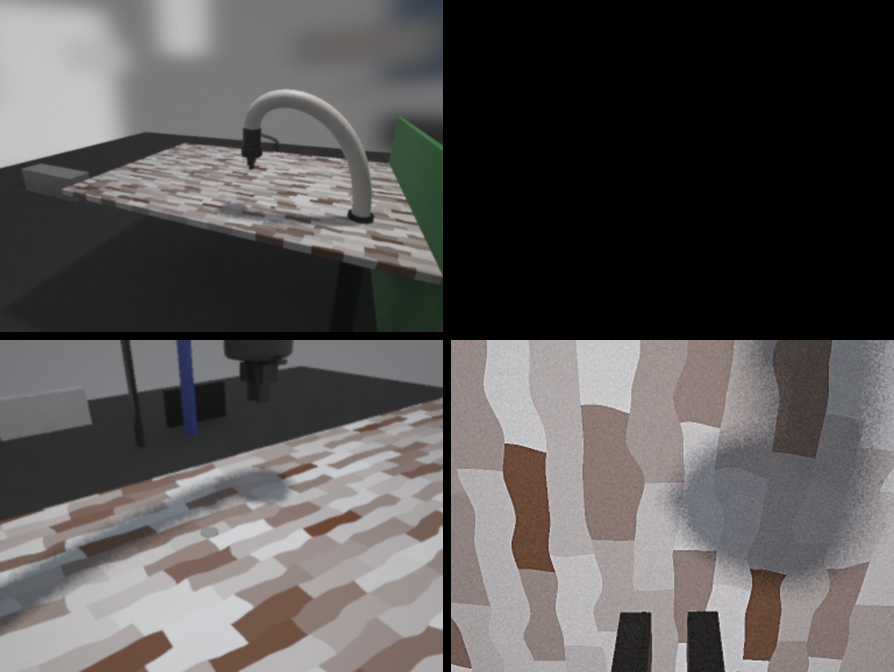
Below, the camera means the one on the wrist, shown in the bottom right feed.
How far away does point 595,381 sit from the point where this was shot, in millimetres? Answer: 246 mm
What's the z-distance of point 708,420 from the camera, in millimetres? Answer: 255 mm
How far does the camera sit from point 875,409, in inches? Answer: 9.8 in
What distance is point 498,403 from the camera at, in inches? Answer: 10.0 in
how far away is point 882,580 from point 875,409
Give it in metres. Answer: 0.133 m
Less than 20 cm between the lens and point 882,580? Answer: no
